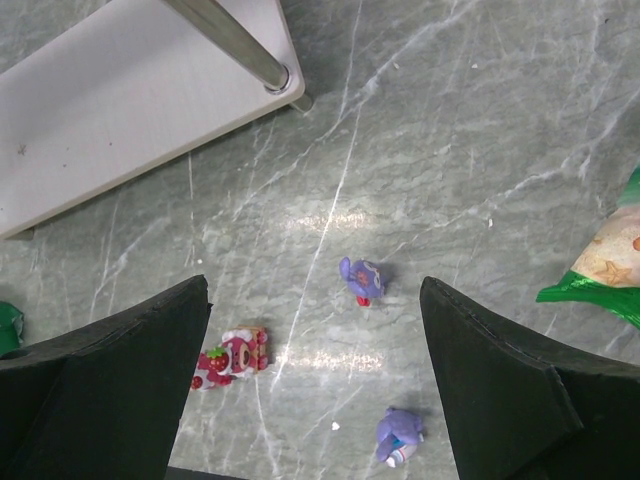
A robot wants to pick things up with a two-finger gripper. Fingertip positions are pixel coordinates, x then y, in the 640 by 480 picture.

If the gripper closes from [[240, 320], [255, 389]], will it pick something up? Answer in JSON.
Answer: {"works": false, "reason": "slips"}

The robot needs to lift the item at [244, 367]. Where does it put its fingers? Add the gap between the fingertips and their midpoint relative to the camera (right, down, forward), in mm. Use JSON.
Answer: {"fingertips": [[227, 325], [243, 386]], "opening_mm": 65, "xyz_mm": [-97, 124, 412]}

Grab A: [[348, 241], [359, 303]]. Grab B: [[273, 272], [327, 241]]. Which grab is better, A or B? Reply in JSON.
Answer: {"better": "A", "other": "misses"}

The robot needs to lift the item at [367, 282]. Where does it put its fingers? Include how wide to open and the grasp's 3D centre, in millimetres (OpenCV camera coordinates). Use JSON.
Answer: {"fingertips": [[355, 303], [358, 240]], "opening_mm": 57, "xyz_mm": [27, 31, 357]}

